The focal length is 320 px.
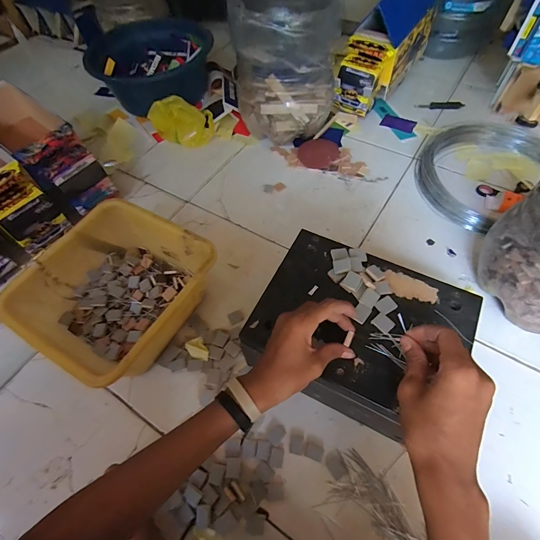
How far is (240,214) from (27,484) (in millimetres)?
574

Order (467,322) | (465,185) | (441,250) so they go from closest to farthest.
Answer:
(467,322)
(441,250)
(465,185)

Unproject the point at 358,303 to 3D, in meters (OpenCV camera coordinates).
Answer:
(0.121, 0.045, 0.437)

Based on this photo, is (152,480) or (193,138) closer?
(152,480)

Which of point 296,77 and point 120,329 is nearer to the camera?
point 120,329

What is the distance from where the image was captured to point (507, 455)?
449 millimetres

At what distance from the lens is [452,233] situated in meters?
0.661

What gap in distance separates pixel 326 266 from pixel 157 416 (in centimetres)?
35.5

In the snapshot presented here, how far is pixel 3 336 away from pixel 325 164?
756 mm

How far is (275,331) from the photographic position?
377 mm

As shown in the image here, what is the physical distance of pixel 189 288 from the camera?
480 mm

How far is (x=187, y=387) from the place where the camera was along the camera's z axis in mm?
514

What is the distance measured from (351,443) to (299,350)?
22.1 centimetres

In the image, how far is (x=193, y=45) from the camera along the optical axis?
89.5cm

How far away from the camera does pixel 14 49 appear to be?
1.020 meters

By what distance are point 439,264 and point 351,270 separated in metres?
0.279

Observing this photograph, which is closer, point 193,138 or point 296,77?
point 296,77

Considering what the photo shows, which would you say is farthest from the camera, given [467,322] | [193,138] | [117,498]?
[193,138]

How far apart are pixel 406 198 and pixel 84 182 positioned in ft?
2.271

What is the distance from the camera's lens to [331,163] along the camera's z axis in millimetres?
766

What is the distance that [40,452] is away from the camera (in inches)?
19.15

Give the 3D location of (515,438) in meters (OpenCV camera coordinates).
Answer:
(0.350, 0.240, 0.455)

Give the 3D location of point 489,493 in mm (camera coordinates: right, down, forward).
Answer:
(293, 298, 426)
